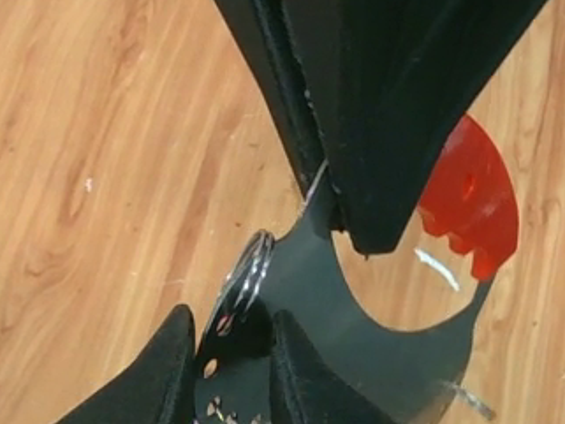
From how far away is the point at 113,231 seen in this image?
496 mm

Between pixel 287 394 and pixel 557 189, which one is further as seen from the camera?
pixel 557 189

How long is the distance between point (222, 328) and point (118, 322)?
1.124ft

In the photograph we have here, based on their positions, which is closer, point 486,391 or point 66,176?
point 486,391

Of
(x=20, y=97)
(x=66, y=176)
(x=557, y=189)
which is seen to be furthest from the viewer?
(x=20, y=97)

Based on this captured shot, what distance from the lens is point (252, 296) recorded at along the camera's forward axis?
0.461 feet

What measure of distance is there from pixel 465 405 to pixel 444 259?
0.081m

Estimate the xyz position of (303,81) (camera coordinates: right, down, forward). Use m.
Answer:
(0.003, -0.023, 0.137)

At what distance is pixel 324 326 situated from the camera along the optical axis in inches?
6.29

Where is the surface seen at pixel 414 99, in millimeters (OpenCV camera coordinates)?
(24, -21, 141)

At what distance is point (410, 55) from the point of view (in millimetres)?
133

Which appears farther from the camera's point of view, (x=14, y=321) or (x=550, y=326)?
(x=14, y=321)

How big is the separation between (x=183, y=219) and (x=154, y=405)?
0.398 meters

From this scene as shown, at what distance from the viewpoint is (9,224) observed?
0.522m

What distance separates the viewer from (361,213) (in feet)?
0.491

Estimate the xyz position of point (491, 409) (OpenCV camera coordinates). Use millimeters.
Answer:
(104, 99, 387)

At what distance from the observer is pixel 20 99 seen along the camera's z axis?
0.574m

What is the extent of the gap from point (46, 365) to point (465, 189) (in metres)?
0.351

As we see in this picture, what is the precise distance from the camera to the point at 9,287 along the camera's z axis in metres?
0.498

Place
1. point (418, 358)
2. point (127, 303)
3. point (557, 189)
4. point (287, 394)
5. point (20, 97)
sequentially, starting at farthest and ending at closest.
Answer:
point (20, 97), point (127, 303), point (557, 189), point (418, 358), point (287, 394)

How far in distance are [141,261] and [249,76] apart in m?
0.147

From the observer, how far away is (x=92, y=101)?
1.811 ft

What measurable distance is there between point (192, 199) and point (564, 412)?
250 mm
